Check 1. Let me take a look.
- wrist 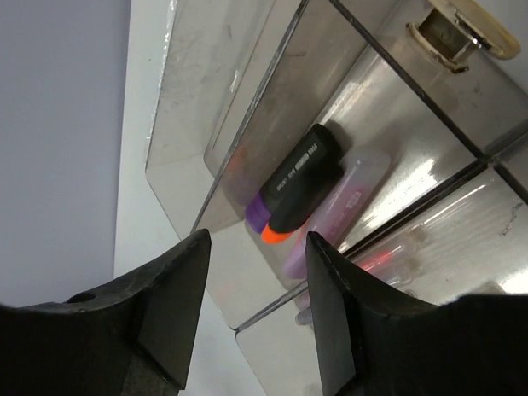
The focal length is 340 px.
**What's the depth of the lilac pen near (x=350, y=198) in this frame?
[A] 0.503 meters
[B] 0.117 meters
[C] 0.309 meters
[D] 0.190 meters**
[D] 0.190 meters

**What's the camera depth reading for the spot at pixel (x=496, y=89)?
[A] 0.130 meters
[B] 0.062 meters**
[A] 0.130 meters

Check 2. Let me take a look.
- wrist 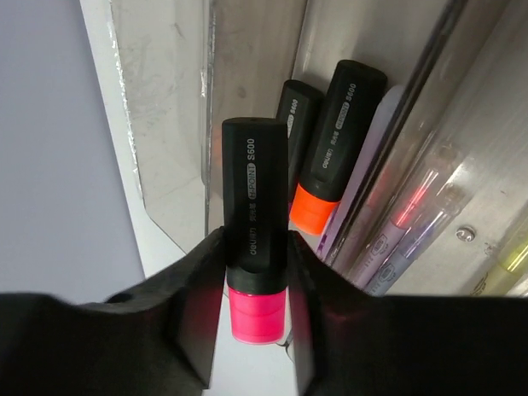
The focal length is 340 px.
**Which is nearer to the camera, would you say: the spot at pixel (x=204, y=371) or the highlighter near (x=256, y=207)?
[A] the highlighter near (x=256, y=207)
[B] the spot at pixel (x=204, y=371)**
[B] the spot at pixel (x=204, y=371)

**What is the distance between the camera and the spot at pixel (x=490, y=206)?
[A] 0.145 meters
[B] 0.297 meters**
[A] 0.145 meters

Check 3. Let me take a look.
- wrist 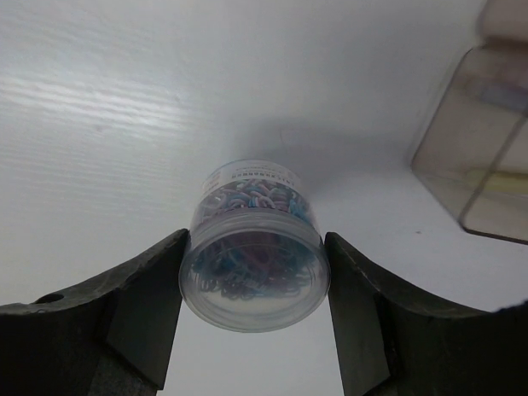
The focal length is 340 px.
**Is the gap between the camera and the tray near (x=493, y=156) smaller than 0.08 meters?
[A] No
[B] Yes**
[A] No

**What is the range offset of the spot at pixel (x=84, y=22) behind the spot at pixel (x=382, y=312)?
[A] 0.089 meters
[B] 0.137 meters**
[A] 0.089 meters

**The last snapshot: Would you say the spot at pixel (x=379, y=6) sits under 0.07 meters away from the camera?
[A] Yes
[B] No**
[B] No

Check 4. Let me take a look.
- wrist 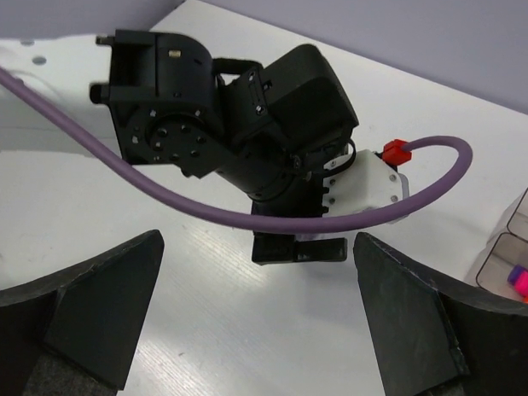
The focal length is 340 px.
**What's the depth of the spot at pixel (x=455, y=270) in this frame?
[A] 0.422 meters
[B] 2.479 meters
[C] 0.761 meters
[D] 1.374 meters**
[A] 0.422 meters

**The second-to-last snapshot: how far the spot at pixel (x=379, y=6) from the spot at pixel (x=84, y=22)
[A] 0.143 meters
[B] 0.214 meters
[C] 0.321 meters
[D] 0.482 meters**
[A] 0.143 meters

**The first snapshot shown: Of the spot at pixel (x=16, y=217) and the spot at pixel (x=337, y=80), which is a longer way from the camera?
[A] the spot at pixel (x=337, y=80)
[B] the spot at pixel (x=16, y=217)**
[B] the spot at pixel (x=16, y=217)

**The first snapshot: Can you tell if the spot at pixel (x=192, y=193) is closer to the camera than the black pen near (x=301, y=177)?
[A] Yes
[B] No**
[B] No

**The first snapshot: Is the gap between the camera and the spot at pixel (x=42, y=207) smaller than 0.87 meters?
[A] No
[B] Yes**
[B] Yes

